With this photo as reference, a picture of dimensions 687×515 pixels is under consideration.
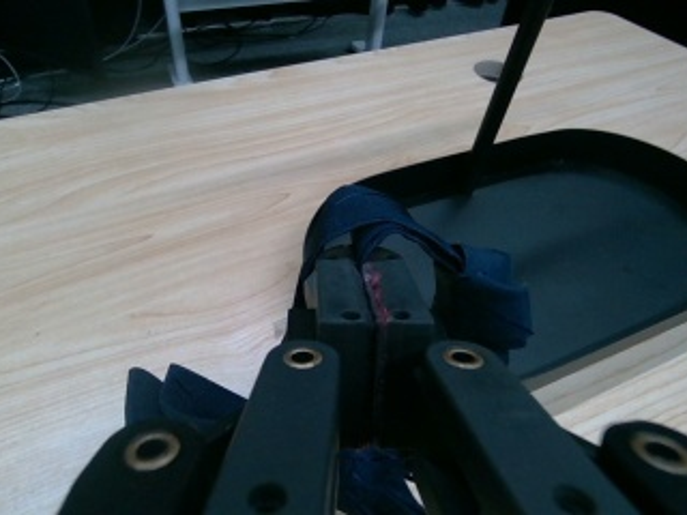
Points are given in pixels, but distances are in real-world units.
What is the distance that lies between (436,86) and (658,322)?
0.29 metres

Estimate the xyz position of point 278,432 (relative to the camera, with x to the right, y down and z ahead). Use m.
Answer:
(-0.008, 0.021, 0.056)

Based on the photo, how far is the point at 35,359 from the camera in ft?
0.74

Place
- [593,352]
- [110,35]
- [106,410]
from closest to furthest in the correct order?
[106,410] → [593,352] → [110,35]

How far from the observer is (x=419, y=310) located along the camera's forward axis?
0.08 m

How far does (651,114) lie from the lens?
45.2 cm

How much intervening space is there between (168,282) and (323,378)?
0.733 ft

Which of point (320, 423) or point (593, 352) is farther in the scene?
point (593, 352)

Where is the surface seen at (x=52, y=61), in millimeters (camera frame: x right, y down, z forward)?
(-908, -614, 1373)

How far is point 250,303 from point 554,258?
19.7 cm

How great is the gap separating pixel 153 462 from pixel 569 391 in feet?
0.81

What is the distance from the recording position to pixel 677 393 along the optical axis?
0.26m

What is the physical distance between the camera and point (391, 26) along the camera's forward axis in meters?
2.04

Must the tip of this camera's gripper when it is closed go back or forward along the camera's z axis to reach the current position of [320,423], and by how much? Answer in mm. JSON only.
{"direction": "back", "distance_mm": 55}

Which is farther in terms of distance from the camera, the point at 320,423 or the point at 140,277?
the point at 140,277

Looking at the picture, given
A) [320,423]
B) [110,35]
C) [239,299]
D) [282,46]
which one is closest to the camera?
[320,423]

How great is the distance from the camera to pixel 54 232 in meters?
0.28

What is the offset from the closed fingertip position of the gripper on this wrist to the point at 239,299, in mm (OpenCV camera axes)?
(-62, 18, 152)

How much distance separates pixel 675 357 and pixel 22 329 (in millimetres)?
358

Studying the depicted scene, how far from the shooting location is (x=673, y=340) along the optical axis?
279 mm

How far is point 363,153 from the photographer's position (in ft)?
1.21

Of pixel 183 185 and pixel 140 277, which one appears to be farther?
pixel 183 185

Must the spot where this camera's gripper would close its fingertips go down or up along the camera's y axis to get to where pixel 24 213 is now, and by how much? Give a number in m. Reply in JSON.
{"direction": "up", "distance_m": 0.035}

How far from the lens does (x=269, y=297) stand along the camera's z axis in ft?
0.88

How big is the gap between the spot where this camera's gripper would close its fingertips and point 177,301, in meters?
0.17

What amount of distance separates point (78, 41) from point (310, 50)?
0.85m

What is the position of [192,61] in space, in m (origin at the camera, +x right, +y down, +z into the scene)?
(-0.561, -0.728, 1.675)
